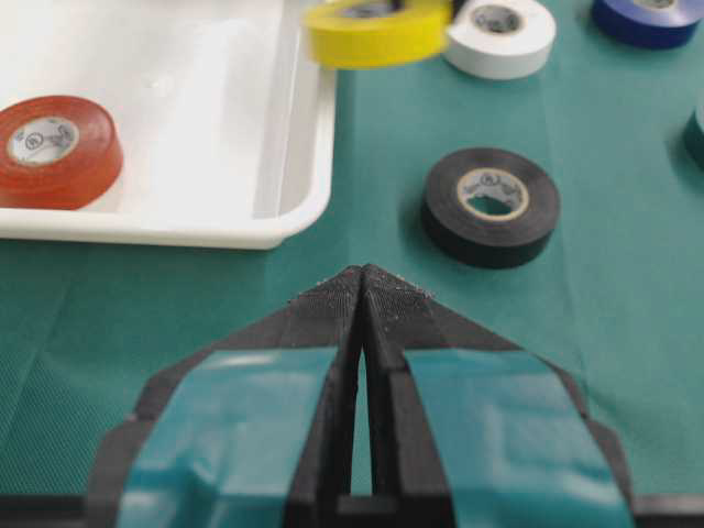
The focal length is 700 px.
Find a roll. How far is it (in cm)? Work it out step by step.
Position in the image: (490, 213)
Opposite edges: (424, 195), (557, 221)
Apparent size = √((557 - 424)² + (221 - 195)²) = 136 px
True size ≈ 6.0 cm
Depth = focal length × true size / apparent size = 700 × 6.0 / 136 = 30.9 cm
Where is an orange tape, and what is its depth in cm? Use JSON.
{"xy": [59, 145], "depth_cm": 32.3}
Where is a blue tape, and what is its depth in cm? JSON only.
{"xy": [668, 26], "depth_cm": 42.2}
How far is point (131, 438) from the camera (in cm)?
7.9
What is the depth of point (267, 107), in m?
0.376
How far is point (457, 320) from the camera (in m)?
0.109
